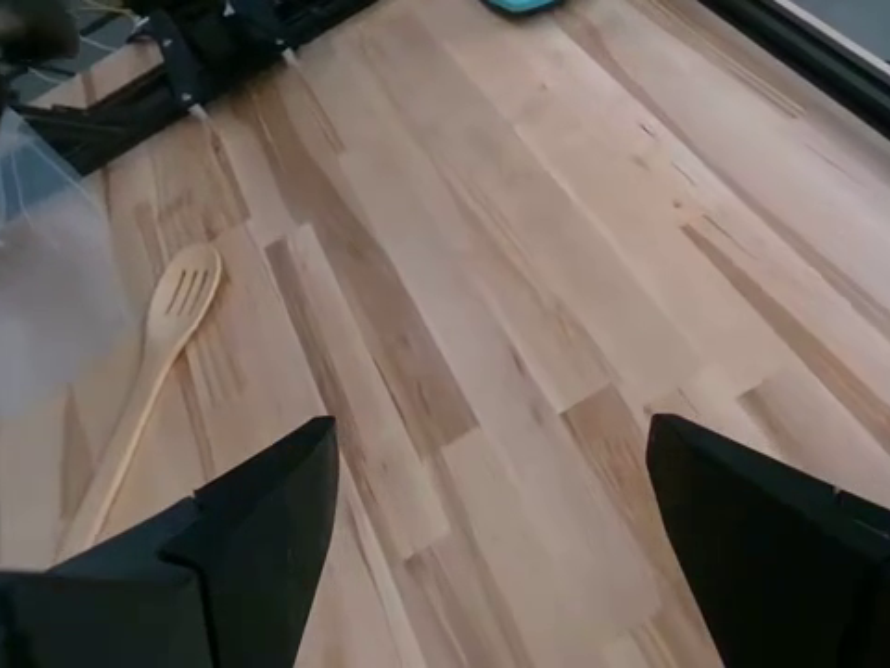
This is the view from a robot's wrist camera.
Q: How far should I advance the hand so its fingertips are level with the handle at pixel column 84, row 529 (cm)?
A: 24.7 cm.
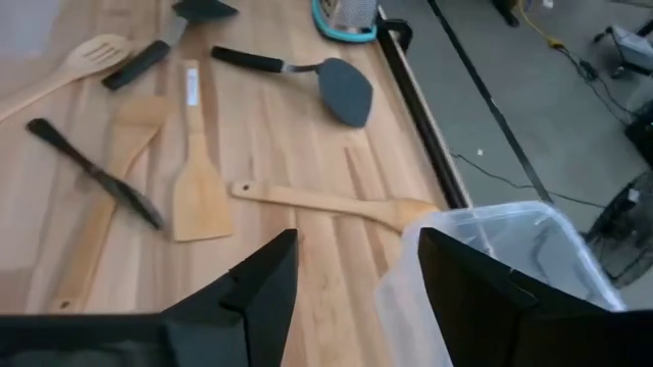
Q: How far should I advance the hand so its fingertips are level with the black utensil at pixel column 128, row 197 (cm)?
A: 25.2 cm.
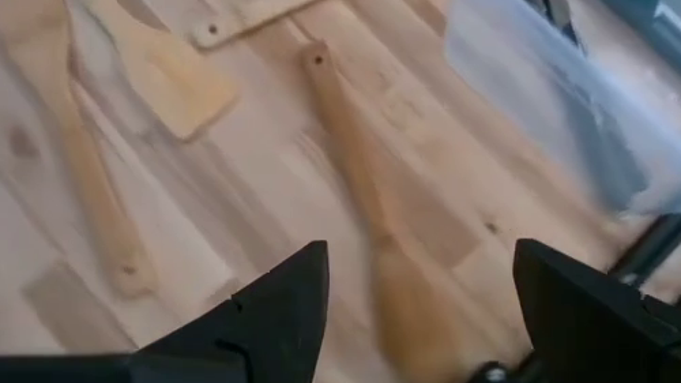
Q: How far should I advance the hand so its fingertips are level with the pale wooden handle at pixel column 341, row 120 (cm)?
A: 27.3 cm.
